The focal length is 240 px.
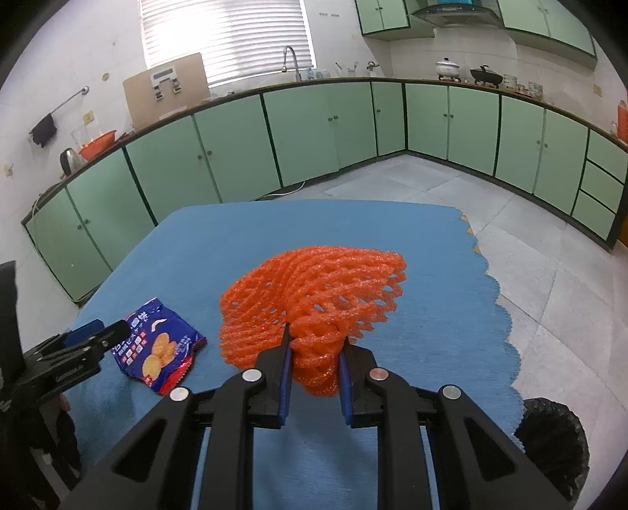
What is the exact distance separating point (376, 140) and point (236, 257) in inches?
78.07

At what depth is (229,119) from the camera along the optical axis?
117.6cm

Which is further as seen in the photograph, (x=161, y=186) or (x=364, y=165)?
(x=364, y=165)

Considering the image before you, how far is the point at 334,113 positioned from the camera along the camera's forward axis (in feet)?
4.862

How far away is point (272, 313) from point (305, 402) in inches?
2.72

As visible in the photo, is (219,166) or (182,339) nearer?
(182,339)

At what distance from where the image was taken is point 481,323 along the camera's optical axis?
0.510ft

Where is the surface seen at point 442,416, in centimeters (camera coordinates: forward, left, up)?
(5.5, -3.8, -4.5)

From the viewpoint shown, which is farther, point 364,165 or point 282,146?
point 364,165

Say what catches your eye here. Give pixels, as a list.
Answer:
- net (314, 290)

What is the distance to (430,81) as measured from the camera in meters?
1.401

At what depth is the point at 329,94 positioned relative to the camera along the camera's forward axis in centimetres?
137.8

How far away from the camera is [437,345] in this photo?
15.5 cm

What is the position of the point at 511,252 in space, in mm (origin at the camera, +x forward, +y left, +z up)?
(893, -969, 73)

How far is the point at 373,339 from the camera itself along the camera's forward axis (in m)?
0.173

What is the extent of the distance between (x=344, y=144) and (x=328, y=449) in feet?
6.190

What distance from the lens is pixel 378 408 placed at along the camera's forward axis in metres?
0.062

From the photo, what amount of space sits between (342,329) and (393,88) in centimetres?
231.7
